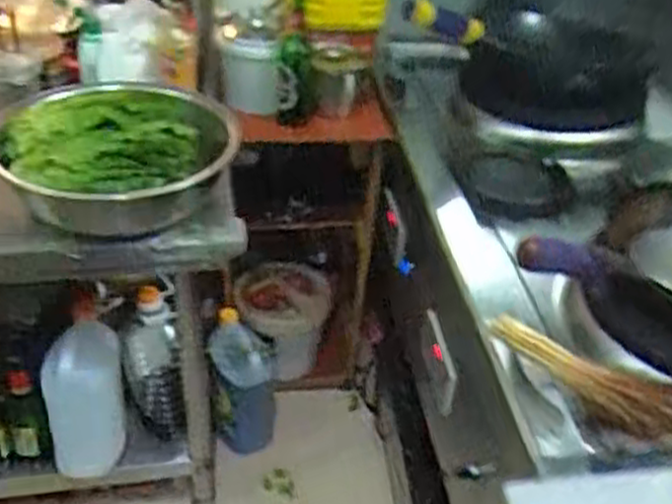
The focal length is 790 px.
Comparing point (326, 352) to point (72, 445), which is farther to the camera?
point (326, 352)

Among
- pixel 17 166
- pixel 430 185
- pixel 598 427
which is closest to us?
pixel 598 427

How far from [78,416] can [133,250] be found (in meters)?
0.453

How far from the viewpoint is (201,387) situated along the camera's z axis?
1694 mm

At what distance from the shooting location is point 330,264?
1888mm

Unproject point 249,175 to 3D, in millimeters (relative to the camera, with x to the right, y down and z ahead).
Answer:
(-185, -164, 1691)

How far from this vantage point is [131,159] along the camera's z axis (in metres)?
1.245

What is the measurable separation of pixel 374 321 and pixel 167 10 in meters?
0.876

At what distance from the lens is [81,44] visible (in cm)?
148.5

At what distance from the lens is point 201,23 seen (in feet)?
4.942

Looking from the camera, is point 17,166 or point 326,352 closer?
point 17,166

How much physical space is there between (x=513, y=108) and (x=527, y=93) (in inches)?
1.49

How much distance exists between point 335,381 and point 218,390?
1.111ft

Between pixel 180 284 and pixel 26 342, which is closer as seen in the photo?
pixel 26 342

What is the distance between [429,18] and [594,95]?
0.348 metres

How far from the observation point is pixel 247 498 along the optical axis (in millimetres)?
1772

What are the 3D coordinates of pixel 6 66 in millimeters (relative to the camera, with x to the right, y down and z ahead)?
(-568, -320, 1386)

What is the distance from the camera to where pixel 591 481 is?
0.862 meters

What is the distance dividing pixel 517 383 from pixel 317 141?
74.3cm

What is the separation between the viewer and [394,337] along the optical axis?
1948 millimetres

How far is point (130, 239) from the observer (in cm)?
121.9

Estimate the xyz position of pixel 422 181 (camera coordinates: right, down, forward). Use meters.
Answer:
(0.179, -0.144, 1.620)

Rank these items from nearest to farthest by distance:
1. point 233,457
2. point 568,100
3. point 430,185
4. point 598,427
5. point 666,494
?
point 666,494
point 598,427
point 568,100
point 430,185
point 233,457
